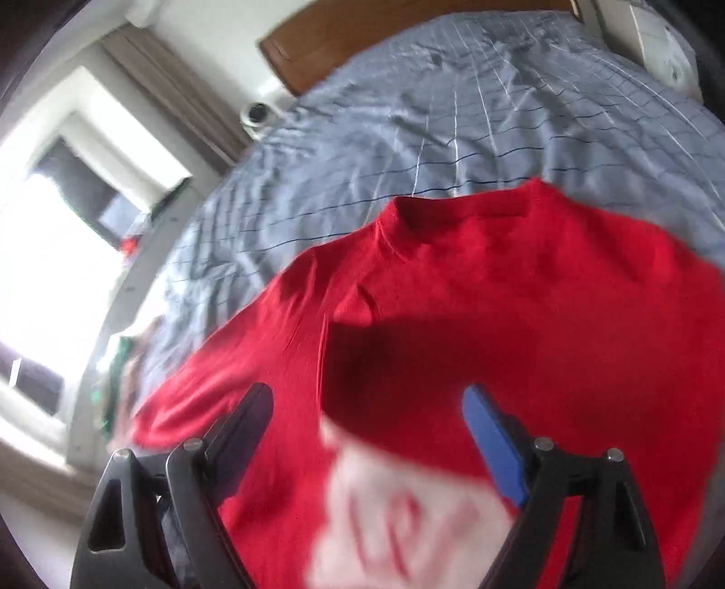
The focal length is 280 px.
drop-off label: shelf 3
Please identify which of the collar at <408, 212> and the spot at pixel <494, 534> is nearest the camera.
The spot at pixel <494, 534>

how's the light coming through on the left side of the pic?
it's very bright and blown out over there.

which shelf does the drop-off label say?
shelf 3

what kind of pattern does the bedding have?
thin crossing lines, like a grid

Roughly how far is the collar at <408, 212> from the spot at pixel <283, 111> in the actual scene?
200.5 centimetres

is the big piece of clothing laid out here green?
no, it's red

